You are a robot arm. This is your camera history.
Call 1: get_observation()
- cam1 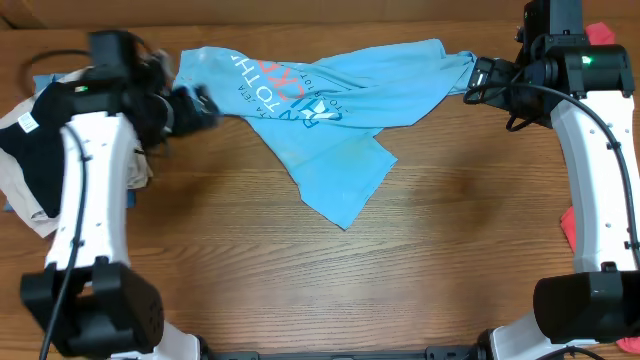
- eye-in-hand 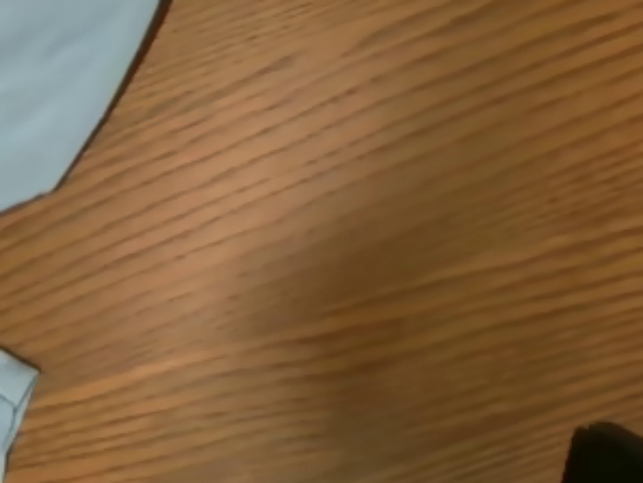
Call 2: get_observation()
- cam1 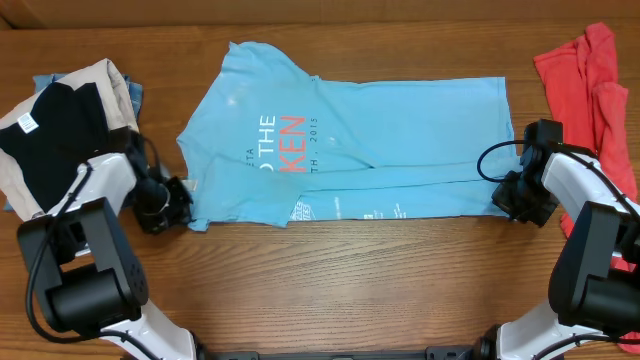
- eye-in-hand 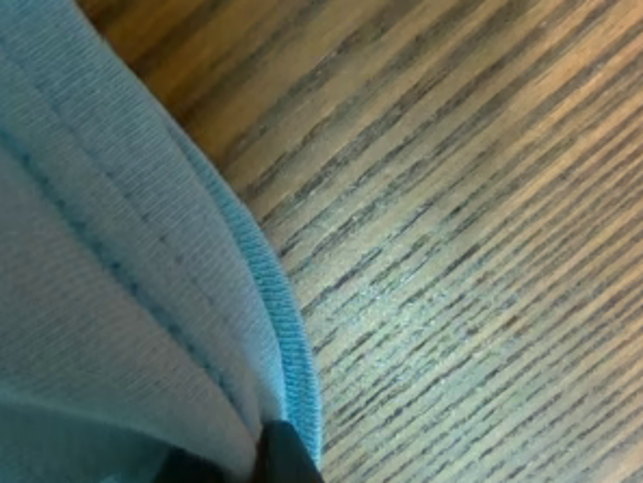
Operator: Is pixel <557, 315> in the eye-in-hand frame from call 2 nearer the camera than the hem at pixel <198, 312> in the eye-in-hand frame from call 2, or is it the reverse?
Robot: the hem at pixel <198, 312> in the eye-in-hand frame from call 2
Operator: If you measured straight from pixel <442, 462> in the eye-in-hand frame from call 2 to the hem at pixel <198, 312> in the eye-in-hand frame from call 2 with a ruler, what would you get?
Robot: 50 millimetres
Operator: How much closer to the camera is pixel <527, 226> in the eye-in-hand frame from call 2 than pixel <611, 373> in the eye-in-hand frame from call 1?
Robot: 242 millimetres
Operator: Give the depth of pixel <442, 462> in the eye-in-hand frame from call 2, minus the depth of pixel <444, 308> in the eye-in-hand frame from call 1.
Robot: -225 millimetres
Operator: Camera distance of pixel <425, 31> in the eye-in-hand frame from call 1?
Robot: 333 millimetres
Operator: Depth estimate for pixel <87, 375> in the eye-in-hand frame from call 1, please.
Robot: 337 millimetres
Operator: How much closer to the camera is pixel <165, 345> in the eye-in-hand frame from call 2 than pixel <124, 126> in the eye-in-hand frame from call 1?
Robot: 246 millimetres
